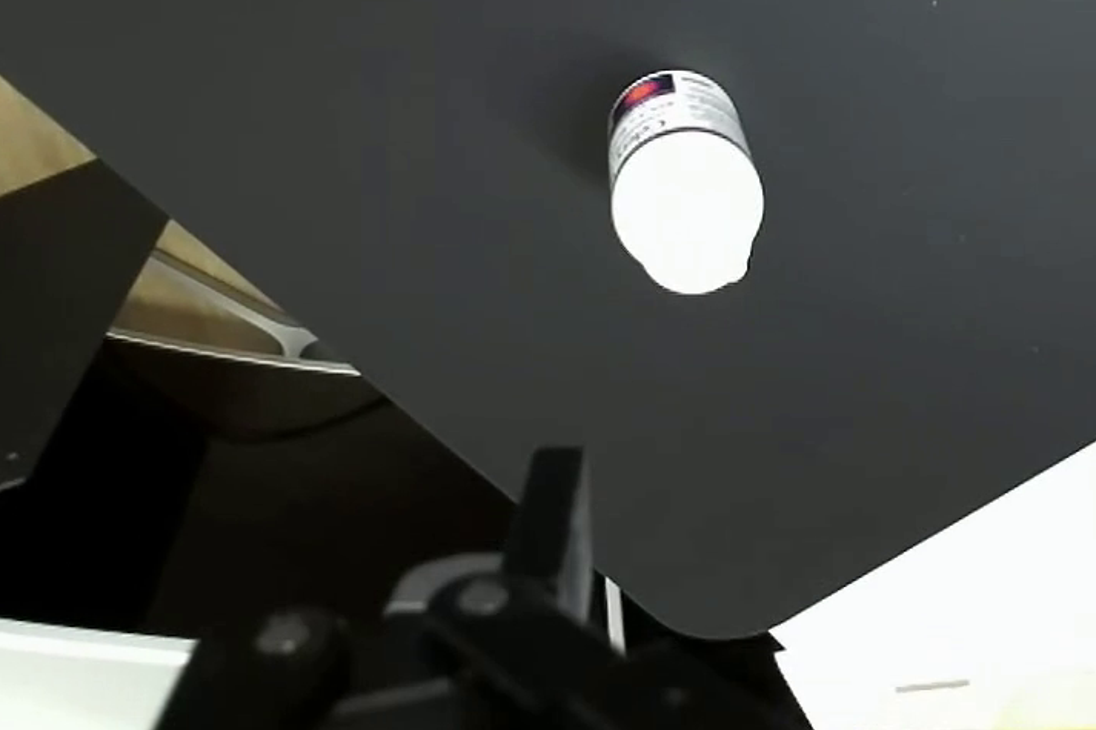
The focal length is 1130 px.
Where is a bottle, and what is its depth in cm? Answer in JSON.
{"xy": [686, 188], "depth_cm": 40.0}
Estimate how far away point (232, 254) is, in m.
0.490
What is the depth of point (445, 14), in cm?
43.9
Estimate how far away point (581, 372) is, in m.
0.543
